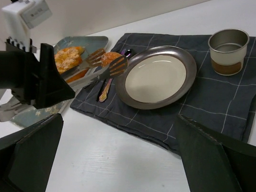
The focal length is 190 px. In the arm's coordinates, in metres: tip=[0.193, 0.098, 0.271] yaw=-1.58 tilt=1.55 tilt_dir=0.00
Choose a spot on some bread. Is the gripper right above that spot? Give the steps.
Bread: at (109, 58)
Spot straight below the gripper: (178, 191)
Offset right in the image ≈ -0.069 m
Offset up in the image ≈ 0.229 m
Image right, in the arm's axes = (cos(yaw), sin(yaw)) = (cos(-1.58), sin(-1.58)) = (-0.009, -1.000)
Image up, in the arm's axes = (-sin(yaw), cos(yaw)) = (1.000, -0.009)
Move = offset right * image right + offset up * image up = -0.069 * (-0.009, -1.000) + 0.229 * (1.000, -0.009) = (0.230, 0.067) m
Goal = tip + move = (0.193, 0.098) + (0.230, 0.067) = (0.423, 0.165) m
Length of the move = sqrt(0.230^2 + 0.067^2) = 0.240 m
Lined up (within 0.02 m)? 0.240 >= 0.02, so no
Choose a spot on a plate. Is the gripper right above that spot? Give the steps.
Plate: at (190, 80)
Spot straight below the gripper: (178, 191)
Offset right in the image ≈ 0.077 m
Offset up in the image ≈ 0.226 m
Image right, in the arm's axes = (cos(yaw), sin(yaw)) = (cos(-1.58), sin(-1.58)) = (-0.009, -1.000)
Image up, in the arm's axes = (-sin(yaw), cos(yaw)) = (1.000, -0.009)
Move = offset right * image right + offset up * image up = 0.077 * (-0.009, -1.000) + 0.226 * (1.000, -0.009) = (0.225, -0.079) m
Goal = tip + move = (0.193, 0.098) + (0.225, -0.079) = (0.418, 0.019) m
Length of the move = sqrt(0.225^2 + (-0.079)^2) = 0.238 m
Lined up (within 0.02 m)? 0.238 >= 0.02, so no
